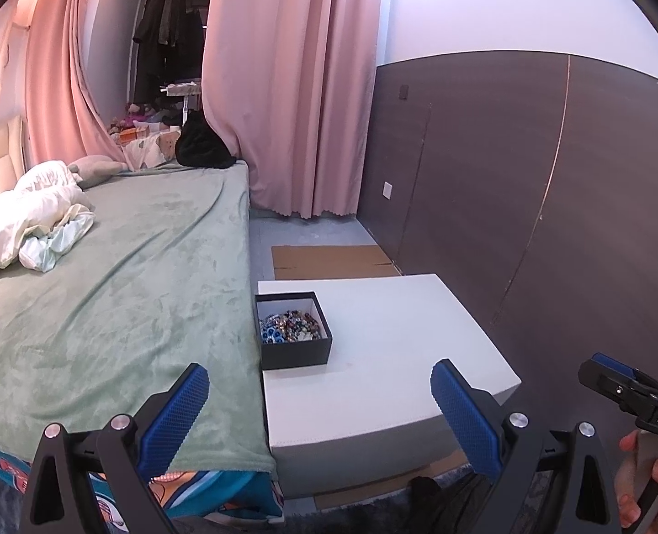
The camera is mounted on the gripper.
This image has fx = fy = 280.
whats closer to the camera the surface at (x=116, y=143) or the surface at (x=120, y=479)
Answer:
surface at (x=120, y=479)
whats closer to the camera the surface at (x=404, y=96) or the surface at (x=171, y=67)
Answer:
surface at (x=404, y=96)
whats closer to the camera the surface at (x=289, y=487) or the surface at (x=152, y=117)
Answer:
surface at (x=289, y=487)
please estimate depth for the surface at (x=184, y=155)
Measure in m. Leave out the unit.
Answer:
1.43
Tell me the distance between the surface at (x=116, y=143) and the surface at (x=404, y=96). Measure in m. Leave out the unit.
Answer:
1.91
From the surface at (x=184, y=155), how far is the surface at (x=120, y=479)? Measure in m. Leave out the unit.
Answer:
1.76
